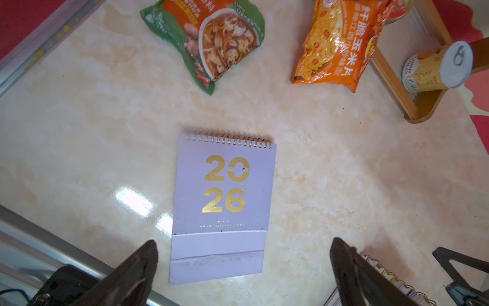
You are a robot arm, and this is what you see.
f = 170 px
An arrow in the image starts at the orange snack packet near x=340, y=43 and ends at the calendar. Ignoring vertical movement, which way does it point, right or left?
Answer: Left
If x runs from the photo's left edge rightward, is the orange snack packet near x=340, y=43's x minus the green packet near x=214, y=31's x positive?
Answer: Yes
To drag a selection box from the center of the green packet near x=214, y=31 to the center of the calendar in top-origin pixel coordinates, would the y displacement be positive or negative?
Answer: Positive
